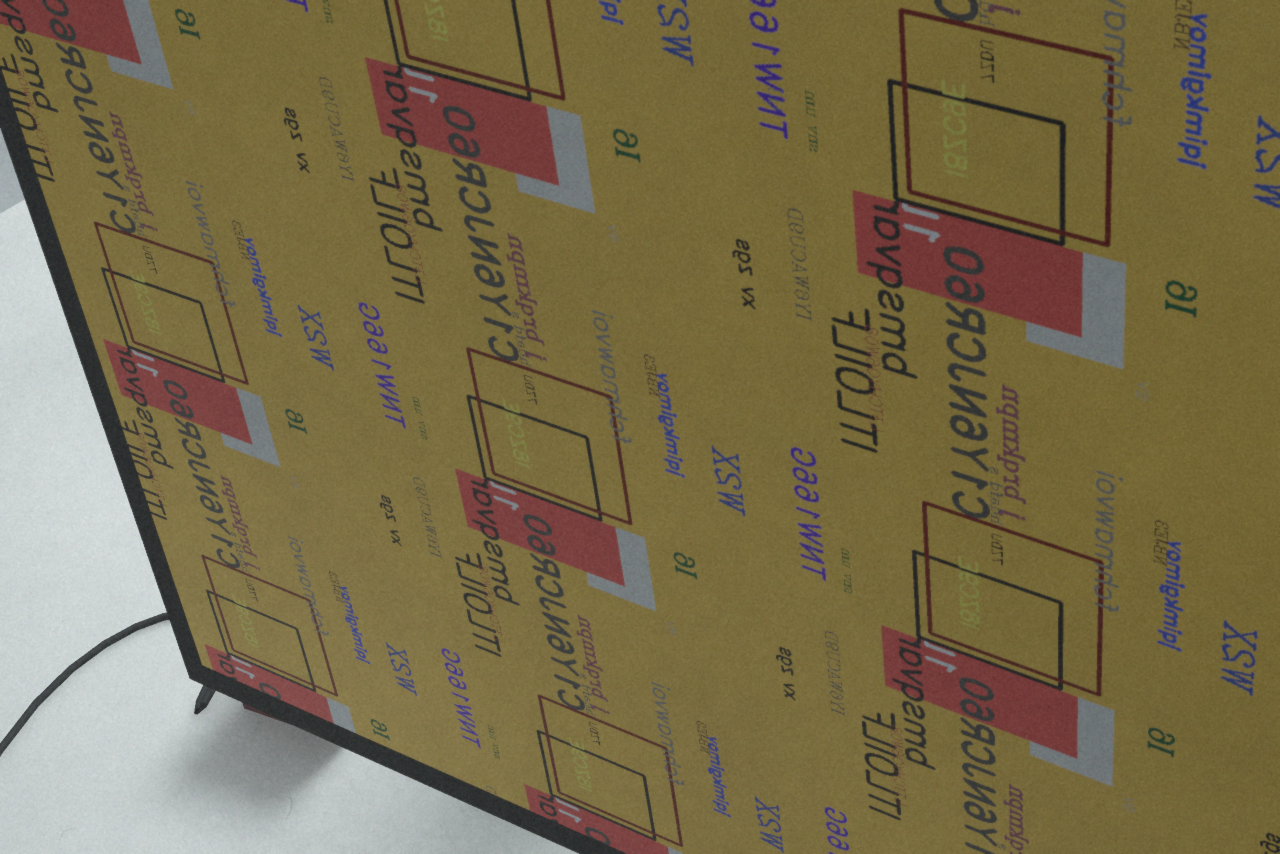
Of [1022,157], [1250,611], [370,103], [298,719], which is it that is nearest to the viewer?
[1022,157]

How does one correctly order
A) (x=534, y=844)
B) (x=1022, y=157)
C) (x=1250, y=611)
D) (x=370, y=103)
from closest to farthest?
(x=1022, y=157) < (x=1250, y=611) < (x=370, y=103) < (x=534, y=844)

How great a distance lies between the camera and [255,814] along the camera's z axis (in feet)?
2.835

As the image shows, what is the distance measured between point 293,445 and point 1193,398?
0.857 feet

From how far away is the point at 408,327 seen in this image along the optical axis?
0.552 meters

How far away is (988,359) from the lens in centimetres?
45.4

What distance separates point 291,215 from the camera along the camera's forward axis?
0.551 metres

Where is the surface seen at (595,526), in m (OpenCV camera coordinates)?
(-0.010, 0.023, 0.560)

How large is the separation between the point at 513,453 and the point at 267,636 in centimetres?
15.5

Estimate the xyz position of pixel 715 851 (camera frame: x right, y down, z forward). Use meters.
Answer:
(0.020, 0.110, 0.619)

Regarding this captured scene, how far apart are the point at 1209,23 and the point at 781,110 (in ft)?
0.297

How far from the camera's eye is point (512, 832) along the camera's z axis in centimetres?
84.4

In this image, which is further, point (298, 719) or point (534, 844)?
point (534, 844)

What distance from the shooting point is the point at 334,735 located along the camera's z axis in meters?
0.699

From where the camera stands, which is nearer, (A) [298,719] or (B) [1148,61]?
(B) [1148,61]

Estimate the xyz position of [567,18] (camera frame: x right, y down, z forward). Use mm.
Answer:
(-14, -79, 461)

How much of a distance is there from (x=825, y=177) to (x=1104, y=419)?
69 mm

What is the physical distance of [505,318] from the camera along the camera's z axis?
530 millimetres

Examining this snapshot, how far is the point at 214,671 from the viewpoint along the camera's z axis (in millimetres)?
717

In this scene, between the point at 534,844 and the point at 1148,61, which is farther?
the point at 534,844

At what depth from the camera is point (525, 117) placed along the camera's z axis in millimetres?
485

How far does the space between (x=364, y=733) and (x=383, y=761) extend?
0.037 ft

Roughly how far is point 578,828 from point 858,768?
0.385ft
